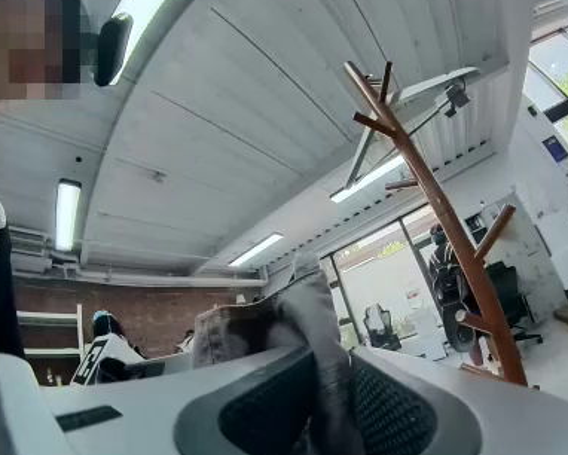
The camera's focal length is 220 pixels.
Who's closer to the camera, the point at (159, 156) or the coat rack at (454, 231)?
=> coat rack at (454, 231)
Distance, the coat rack at (454, 231) to the point at (495, 94)? I need it in metres.
=> 3.34
Please tell me the depth of the point at (495, 94) as seen from the camera. I need it in metres.
=> 1.85
What's the 3D distance the point at (537, 253) to the point at (159, 156)? I need it in metres.
=> 4.82
From this vantage point, how far off is the point at (539, 278)? I need it in metres.
=> 1.79
Need depth of the point at (507, 284) from the camera. I need it in metres.
=> 1.89
